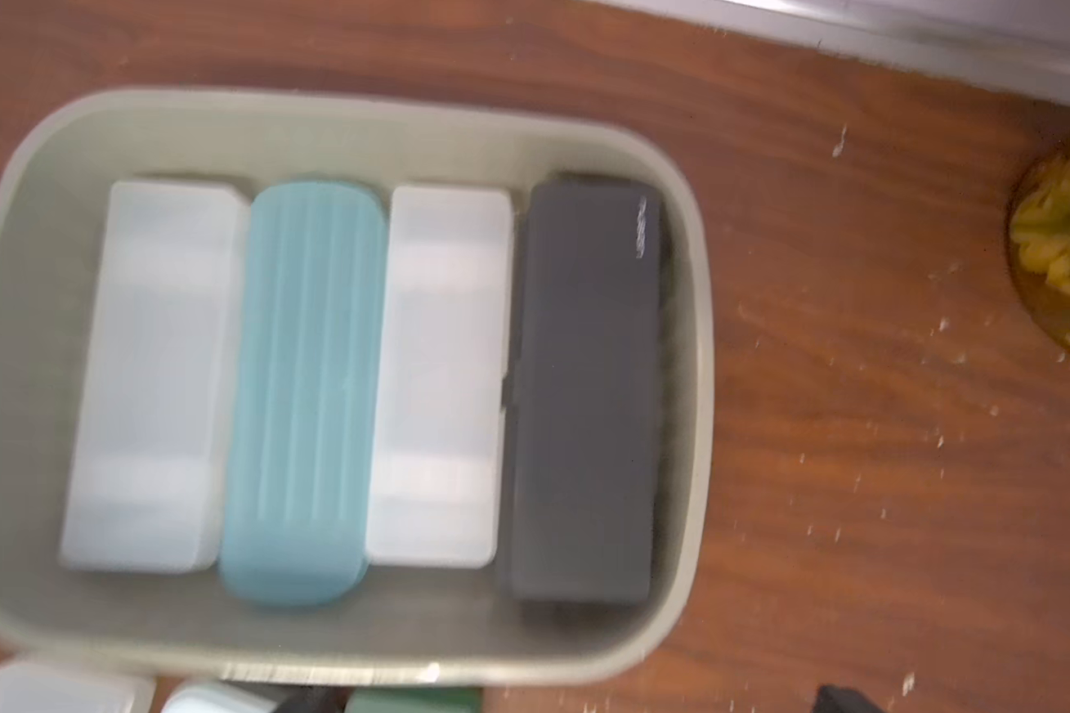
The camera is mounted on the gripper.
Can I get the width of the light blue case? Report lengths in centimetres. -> Approximately 7.7cm
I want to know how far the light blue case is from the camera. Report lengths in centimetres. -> Approximately 30.0cm
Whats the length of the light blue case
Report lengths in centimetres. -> Approximately 21.8cm
